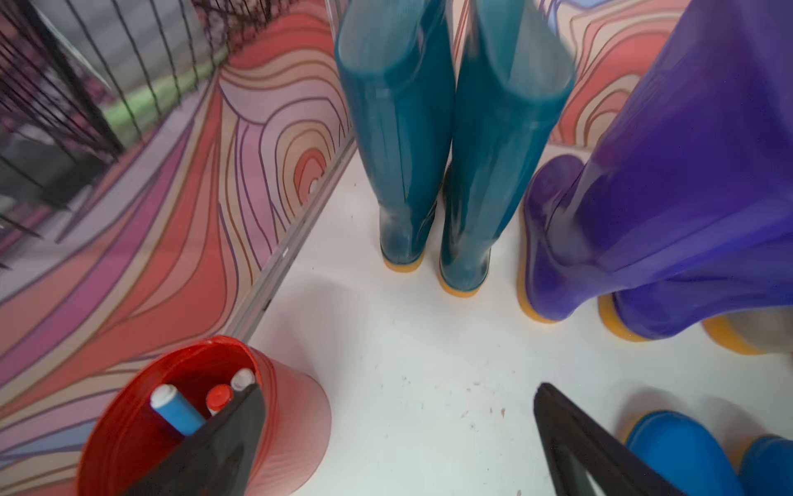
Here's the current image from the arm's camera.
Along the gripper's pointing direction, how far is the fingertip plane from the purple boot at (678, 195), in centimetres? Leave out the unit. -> 7.7
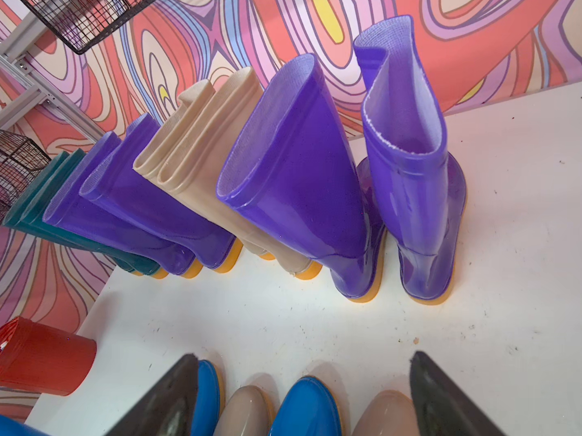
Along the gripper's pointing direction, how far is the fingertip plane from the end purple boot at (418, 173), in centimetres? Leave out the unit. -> 8.0
